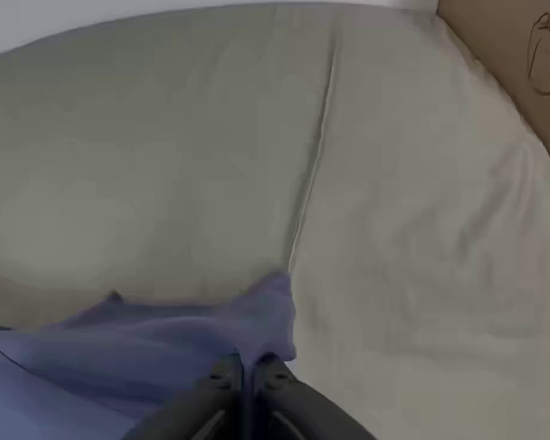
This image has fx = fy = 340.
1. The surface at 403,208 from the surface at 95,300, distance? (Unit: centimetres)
About 31.3 centimetres apart.
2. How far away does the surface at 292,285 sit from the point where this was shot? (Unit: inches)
I'd estimate 11.3 inches.
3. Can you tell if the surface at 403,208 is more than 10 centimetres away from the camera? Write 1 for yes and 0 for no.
1
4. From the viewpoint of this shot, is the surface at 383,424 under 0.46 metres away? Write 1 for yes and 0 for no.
1
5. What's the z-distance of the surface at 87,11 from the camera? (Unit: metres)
Around 0.680 metres.
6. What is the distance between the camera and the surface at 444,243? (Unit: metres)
Its depth is about 0.310 metres.
